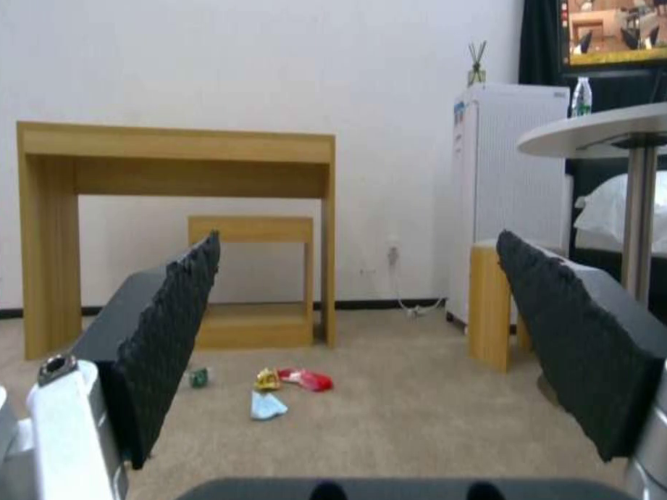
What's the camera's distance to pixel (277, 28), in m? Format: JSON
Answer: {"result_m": 2.16}
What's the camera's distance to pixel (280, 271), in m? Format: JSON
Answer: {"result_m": 2.23}
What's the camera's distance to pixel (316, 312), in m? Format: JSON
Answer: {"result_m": 2.22}
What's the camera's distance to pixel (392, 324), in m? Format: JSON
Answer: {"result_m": 2.05}
